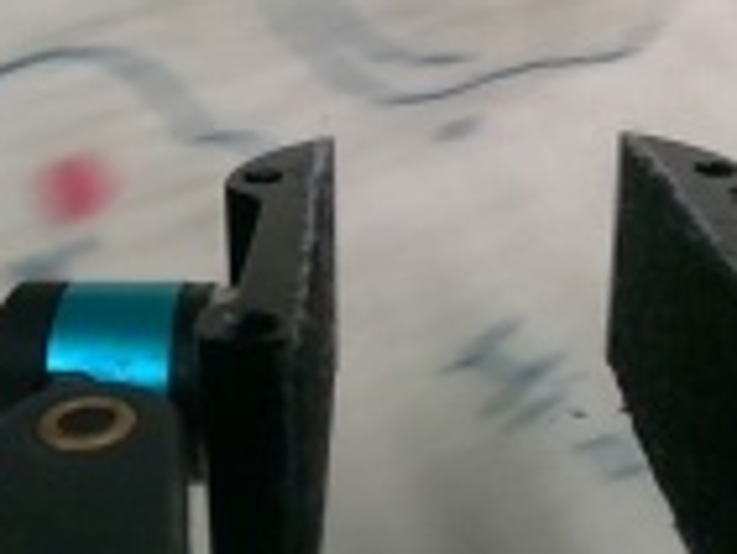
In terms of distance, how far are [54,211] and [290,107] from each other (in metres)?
0.04

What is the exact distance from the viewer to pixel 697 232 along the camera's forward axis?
8.5 cm

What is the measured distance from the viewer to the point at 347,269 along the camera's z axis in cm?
15.0

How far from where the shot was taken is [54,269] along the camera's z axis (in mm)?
154

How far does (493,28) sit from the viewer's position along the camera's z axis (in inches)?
6.51

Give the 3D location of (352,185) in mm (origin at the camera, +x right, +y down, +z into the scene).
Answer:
(-2, -13, 156)

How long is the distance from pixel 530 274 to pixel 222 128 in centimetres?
4.9

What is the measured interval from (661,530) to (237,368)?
0.251 ft

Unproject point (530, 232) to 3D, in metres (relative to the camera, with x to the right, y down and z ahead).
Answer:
(0.021, -0.006, 0.149)

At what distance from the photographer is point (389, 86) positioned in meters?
0.16

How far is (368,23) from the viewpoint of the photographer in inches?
6.63

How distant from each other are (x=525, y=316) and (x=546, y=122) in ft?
0.10

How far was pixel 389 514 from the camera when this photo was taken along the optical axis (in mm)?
135

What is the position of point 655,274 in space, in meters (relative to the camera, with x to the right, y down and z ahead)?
(0.024, 0.000, 0.094)

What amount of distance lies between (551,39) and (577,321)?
45 mm

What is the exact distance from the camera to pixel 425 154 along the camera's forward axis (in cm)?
15.7

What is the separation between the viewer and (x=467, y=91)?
161 mm

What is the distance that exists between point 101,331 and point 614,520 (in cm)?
7.4
